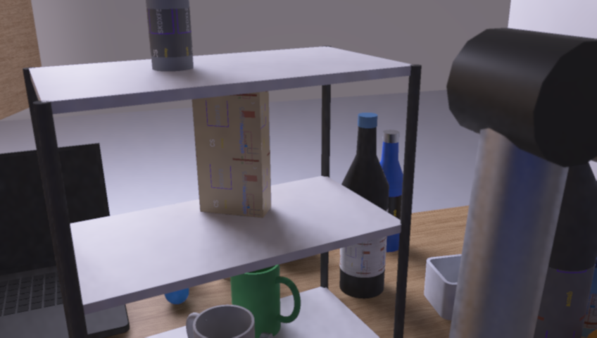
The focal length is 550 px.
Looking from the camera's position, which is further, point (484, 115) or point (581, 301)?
point (581, 301)

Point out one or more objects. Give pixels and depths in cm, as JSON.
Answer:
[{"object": "box", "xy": [233, 153], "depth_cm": 69.0}, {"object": "bottle", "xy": [374, 189], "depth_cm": 84.8}, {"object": "mug", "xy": [264, 298], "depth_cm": 76.7}]

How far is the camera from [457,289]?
0.352m

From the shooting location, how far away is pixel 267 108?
69.0 cm

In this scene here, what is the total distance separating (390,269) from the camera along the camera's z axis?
39.30 inches

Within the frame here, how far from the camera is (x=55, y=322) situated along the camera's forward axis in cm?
83.3

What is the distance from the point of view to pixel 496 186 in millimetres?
310

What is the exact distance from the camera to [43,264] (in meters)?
0.988

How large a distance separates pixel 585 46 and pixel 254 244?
445 mm

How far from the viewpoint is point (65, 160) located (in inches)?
40.93

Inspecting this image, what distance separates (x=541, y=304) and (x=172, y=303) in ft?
1.795

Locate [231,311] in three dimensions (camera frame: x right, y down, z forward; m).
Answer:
(-0.087, 0.185, 0.718)

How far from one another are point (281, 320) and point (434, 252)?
0.395m

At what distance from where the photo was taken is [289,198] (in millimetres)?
773

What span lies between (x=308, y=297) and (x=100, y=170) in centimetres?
47.5

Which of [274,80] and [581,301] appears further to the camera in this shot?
[581,301]

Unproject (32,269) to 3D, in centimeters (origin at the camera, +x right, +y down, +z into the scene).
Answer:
(-47.4, 17.8, 98.1)
